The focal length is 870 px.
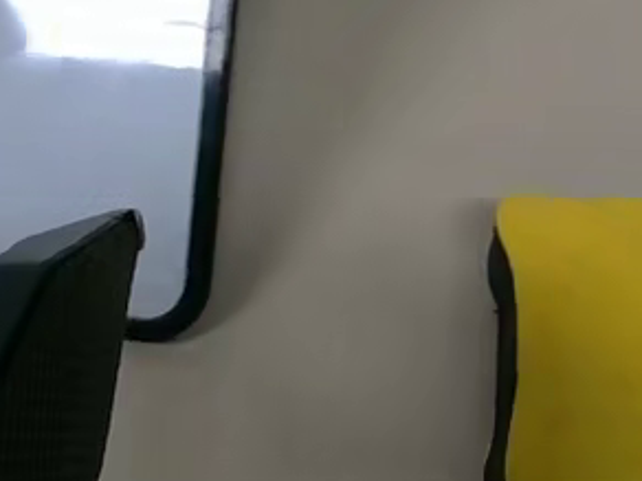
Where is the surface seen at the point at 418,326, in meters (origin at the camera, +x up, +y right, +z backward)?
(-0.020, 0.023, -0.207)

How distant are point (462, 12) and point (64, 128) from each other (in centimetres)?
10.6

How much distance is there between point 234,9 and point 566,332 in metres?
0.10

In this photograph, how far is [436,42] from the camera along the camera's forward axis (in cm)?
22.4

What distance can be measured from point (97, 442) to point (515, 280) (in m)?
0.11

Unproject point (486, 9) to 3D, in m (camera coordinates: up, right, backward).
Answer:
(0.061, 0.044, -0.225)

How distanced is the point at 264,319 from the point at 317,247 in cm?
2.2

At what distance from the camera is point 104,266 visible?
93mm

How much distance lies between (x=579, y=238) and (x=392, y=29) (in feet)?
0.25

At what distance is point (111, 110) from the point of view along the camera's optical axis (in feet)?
0.64

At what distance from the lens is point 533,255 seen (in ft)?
0.62

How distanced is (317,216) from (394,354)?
0.04 m

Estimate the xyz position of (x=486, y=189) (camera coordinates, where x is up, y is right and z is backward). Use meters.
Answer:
(0.013, 0.041, -0.214)

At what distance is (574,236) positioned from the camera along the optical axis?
0.19 meters

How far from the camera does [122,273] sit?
0.10 m

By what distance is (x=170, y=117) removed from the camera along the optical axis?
7.55 inches

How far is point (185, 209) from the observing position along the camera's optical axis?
193mm

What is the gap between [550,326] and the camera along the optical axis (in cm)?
18.3
